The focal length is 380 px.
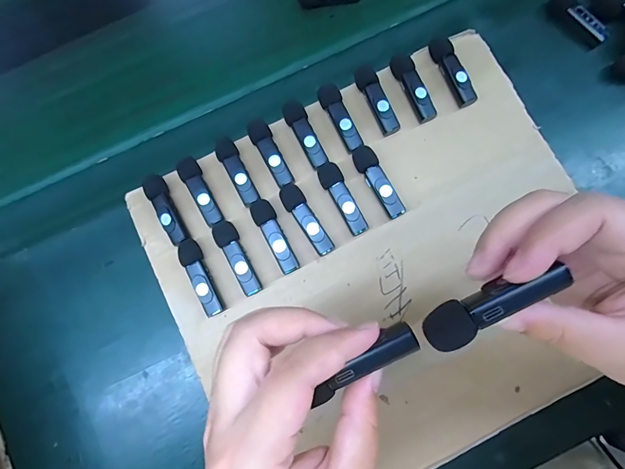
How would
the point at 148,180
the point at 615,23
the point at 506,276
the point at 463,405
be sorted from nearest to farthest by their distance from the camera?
1. the point at 506,276
2. the point at 463,405
3. the point at 148,180
4. the point at 615,23

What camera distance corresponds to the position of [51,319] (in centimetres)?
33.8

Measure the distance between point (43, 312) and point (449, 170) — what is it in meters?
0.383

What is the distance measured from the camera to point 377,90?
32.6cm

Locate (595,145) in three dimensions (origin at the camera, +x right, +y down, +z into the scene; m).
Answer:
(0.260, -0.082, 0.345)

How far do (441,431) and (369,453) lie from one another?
16.4cm

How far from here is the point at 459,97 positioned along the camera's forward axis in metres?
0.326

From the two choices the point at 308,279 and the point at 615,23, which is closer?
the point at 308,279

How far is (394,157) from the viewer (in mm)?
330

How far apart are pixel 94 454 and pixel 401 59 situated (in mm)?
432

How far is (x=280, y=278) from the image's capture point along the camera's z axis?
31.2cm

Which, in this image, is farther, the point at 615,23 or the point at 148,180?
the point at 615,23

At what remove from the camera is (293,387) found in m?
0.144

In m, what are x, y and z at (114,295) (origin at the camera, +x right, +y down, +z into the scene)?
(-0.179, 0.056, 0.341)

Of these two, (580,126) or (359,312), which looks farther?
(580,126)

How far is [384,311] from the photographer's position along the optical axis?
0.998 feet

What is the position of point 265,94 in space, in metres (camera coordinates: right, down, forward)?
(-0.048, -0.142, 0.381)

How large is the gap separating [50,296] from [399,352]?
0.328 meters

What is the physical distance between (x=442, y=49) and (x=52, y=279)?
410 mm

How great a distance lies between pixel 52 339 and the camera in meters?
0.335

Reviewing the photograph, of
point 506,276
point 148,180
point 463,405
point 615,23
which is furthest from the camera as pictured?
point 615,23

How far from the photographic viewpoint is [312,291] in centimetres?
31.0
